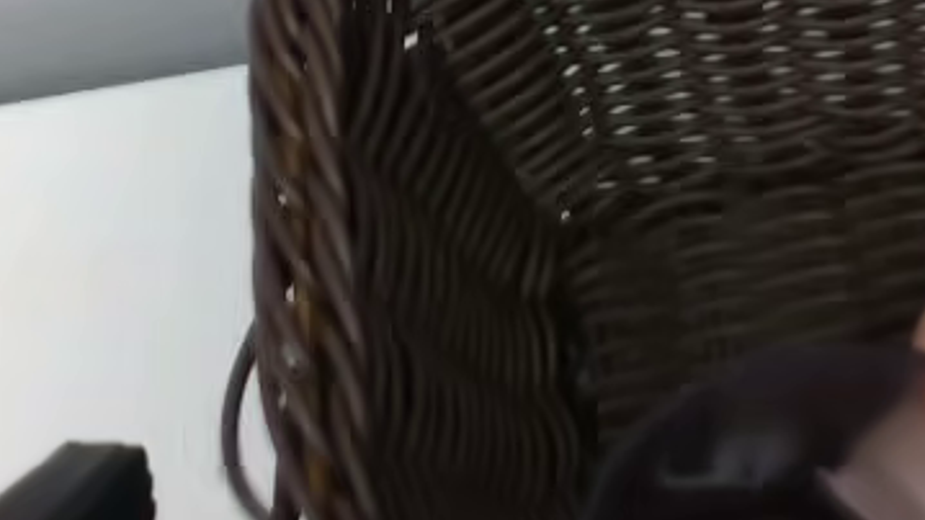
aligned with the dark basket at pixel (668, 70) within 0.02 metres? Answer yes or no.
no
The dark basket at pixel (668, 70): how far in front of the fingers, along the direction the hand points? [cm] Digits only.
17
